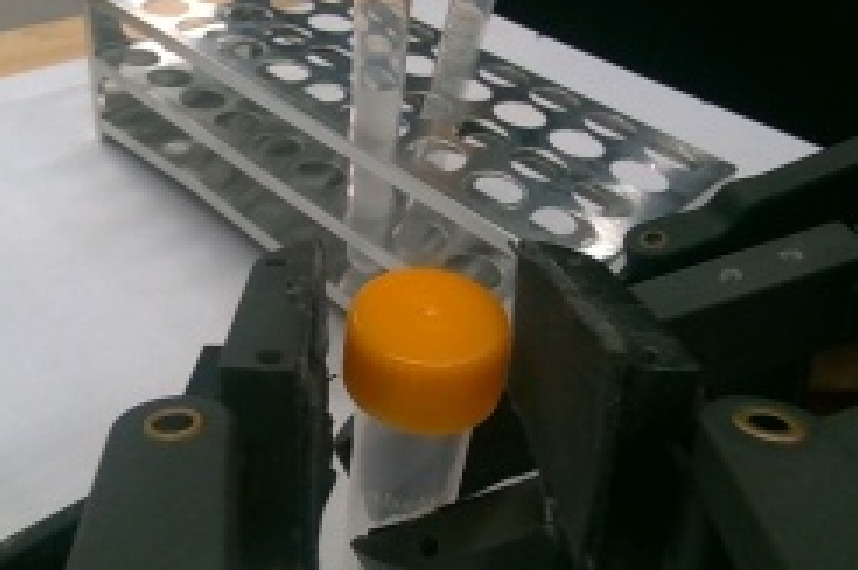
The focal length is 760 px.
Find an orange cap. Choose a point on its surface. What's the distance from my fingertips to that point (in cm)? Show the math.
Where the fingertips would meet: at (410, 307), depth ≈ 11.2 cm
Orange cap: at (429, 319), depth ≈ 10.0 cm
Ahead = object depth − fingertip depth = 10.0 − 11.2 = -1.2 cm
Right of the fingertips ≈ 0.1 cm
Down from the fingertips ≈ 0.1 cm
Total distance = √(ahead² + right² + down²) = √((-1.2)² + 0.1² + 0.1²) = 1.2 cm
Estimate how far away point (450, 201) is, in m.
0.217
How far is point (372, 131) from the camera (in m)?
0.235
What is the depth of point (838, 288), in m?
0.128
